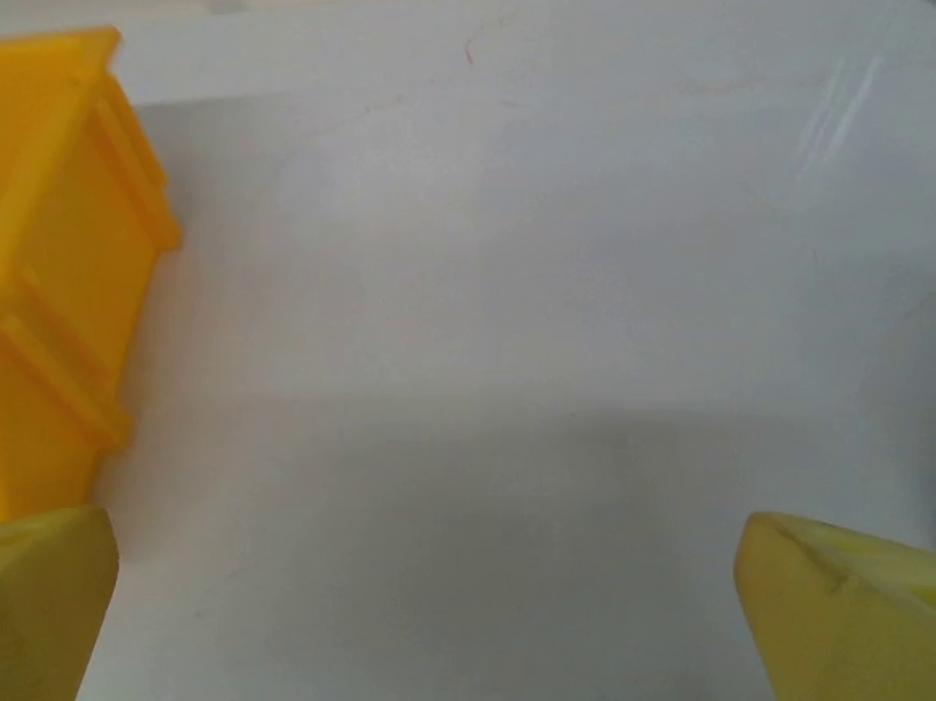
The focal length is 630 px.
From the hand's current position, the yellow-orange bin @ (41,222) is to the left.
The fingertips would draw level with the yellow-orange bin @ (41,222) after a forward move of 3.7 inches.
